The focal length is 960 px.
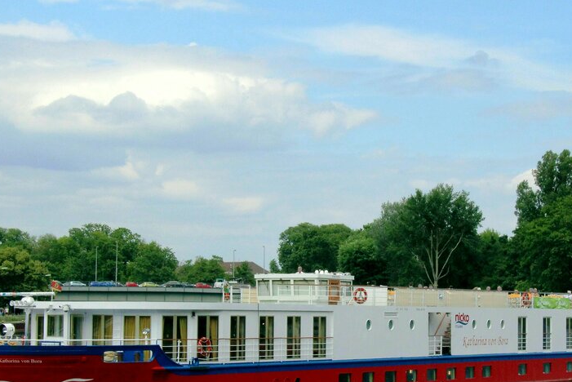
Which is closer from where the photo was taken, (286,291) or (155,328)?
(155,328)

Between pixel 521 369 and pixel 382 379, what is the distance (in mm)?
11917

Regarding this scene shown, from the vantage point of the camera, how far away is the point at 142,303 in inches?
1497

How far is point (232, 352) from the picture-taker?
132 ft

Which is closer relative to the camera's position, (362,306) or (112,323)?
(112,323)

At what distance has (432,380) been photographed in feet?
159

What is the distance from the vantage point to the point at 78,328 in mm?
37716

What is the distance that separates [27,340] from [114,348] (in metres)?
3.91

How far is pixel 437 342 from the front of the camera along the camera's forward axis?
1976 inches

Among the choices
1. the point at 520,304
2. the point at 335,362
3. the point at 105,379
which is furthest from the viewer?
the point at 520,304

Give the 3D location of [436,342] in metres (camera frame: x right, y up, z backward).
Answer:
(7.88, -7.95, -50.05)

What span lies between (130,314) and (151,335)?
118 centimetres

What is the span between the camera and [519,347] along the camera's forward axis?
54.3m

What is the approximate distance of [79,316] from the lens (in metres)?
37.7

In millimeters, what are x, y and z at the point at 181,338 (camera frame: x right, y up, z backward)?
(-4191, -5931, -38851)

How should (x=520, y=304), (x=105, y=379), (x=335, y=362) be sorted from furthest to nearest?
1. (x=520, y=304)
2. (x=335, y=362)
3. (x=105, y=379)

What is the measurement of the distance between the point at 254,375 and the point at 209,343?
8.39 feet

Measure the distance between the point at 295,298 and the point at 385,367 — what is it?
5.55 meters

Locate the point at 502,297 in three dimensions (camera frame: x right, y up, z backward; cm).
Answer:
(1238, -610, -5448)

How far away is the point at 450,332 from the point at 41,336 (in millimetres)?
21931

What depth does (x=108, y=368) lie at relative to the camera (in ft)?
118

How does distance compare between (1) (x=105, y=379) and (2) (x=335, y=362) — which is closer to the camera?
(1) (x=105, y=379)

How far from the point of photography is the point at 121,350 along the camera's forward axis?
3582 cm
